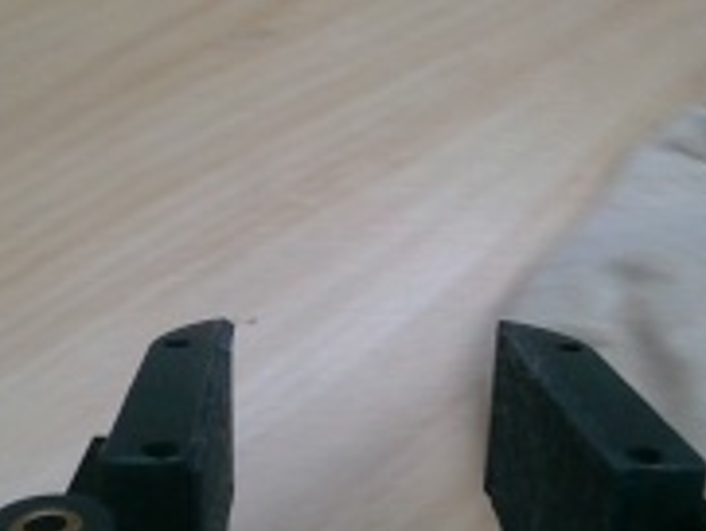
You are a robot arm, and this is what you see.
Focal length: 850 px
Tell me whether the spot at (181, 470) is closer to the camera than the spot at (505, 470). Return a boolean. True
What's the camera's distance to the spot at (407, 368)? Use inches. 7.1 in
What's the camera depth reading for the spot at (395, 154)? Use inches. 8.7 in
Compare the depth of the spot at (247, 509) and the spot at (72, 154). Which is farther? The spot at (72, 154)
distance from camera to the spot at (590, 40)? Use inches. 10.0 in
